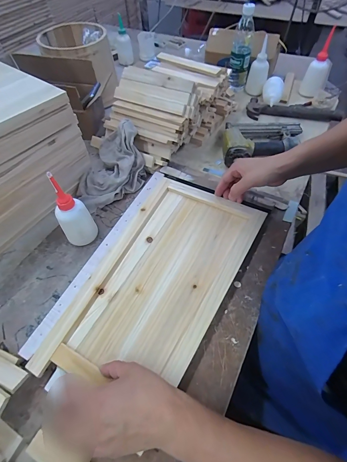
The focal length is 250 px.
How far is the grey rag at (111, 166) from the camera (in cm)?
59.7
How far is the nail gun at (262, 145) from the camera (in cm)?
65.6
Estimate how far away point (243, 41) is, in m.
0.747
